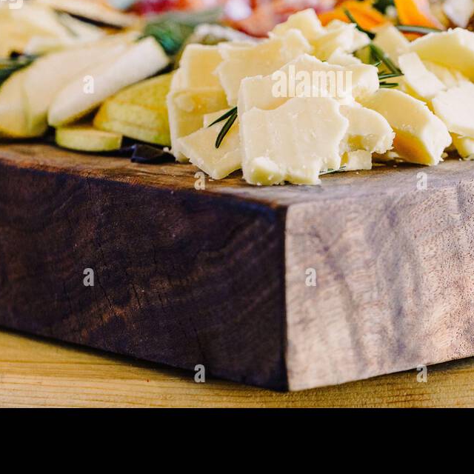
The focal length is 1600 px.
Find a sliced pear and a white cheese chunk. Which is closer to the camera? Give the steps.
Sliced pear: at (106, 81), depth ≈ 57.5 cm
White cheese chunk: at (307, 83), depth ≈ 51.3 cm
Comparison: 51.3 < 57.5
Closer: white cheese chunk
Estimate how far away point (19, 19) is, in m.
0.674
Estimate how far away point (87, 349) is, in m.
0.533
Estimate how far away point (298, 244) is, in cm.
47.2
